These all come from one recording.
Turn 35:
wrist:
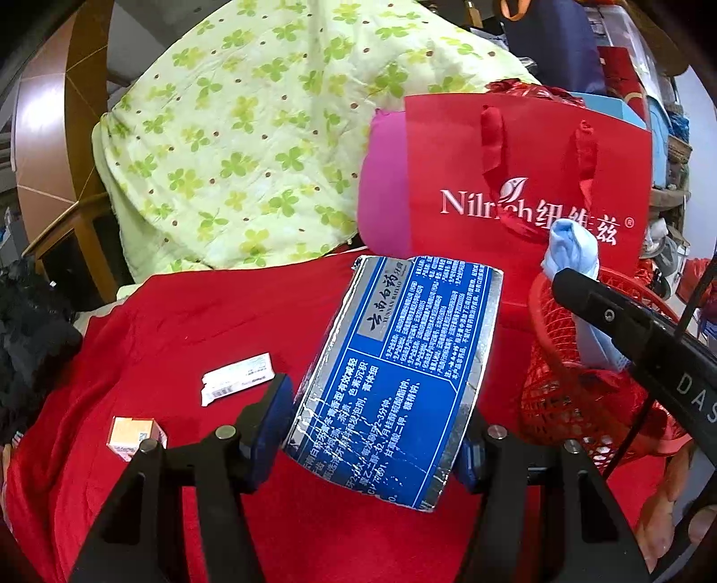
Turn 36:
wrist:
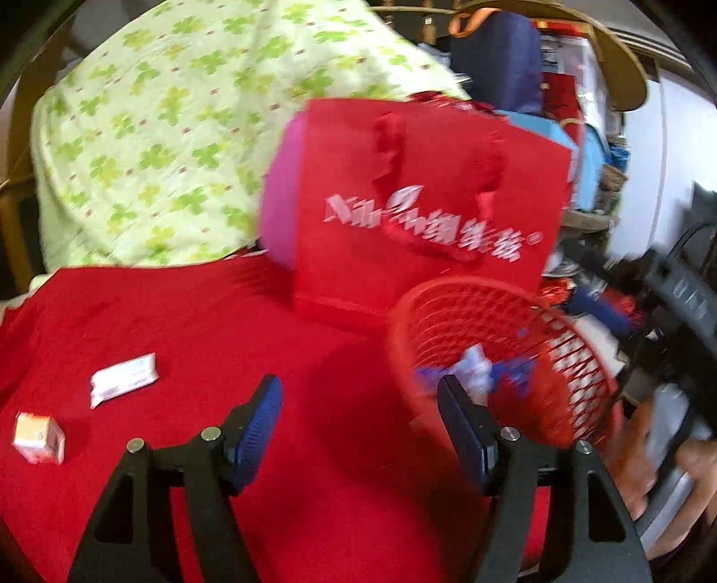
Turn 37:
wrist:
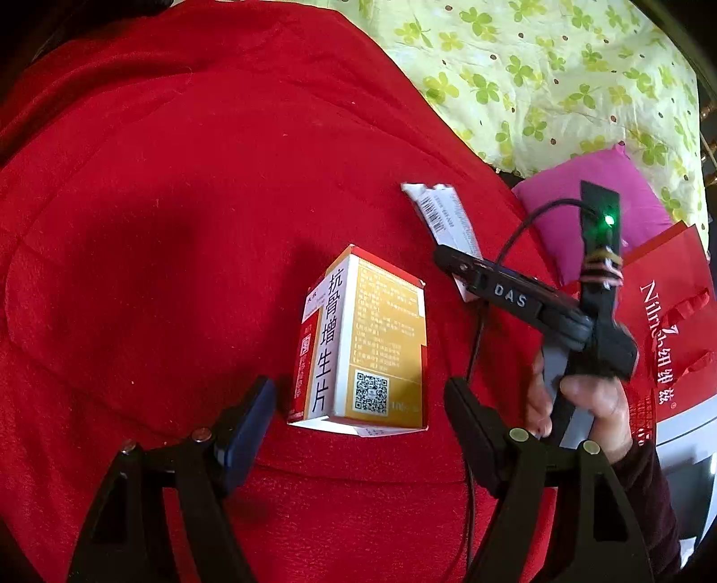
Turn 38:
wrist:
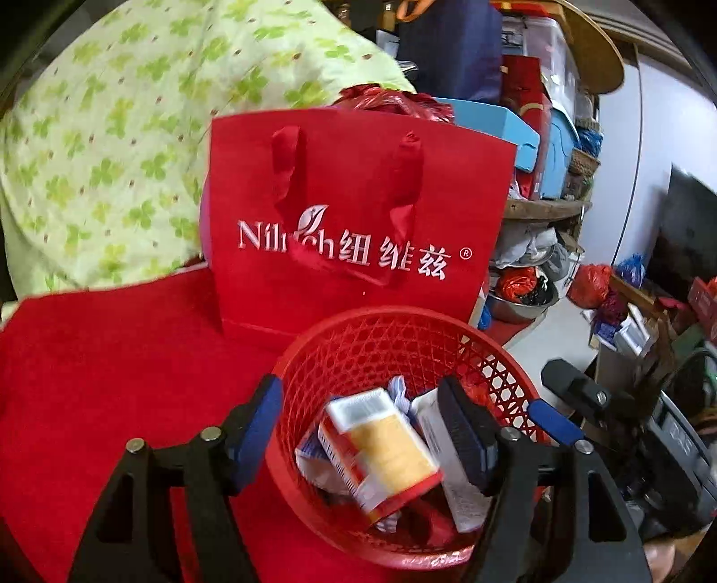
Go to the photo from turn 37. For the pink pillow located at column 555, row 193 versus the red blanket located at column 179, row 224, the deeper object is the pink pillow.
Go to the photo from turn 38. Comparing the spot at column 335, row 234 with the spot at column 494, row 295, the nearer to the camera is the spot at column 335, row 234.
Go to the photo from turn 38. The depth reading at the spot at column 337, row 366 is 27.7 centimeters.
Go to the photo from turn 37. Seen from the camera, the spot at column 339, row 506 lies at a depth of 11.2 centimeters.
